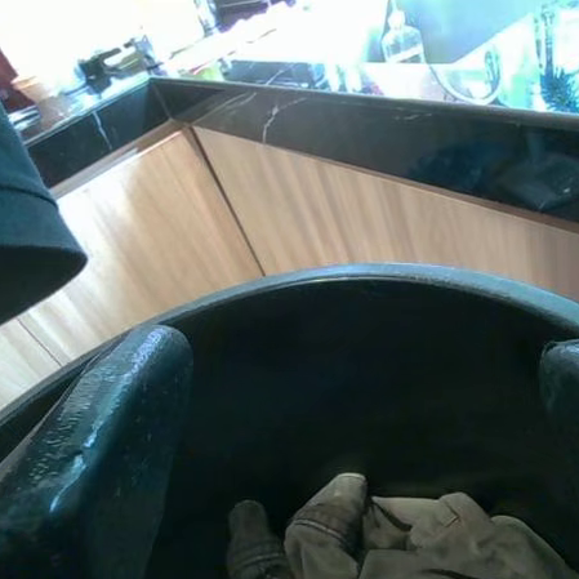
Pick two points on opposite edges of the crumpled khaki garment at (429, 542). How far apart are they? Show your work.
True size: about 15.8 cm
Edge pixels: (230, 542), (546, 542)
Apparent size = 546 - 230 = 316 px
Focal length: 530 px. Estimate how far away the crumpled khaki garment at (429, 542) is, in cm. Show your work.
Distance = focal length * true size / apparent size = 530 * 15.8 / 316 = 26.5 cm
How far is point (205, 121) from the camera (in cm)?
107.0
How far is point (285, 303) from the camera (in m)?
0.23
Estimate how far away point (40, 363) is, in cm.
127.5
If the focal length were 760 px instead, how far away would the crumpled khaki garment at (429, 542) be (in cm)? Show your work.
Distance = focal length * true size / apparent size = 760 * 15.8 / 316 = 38.0 cm
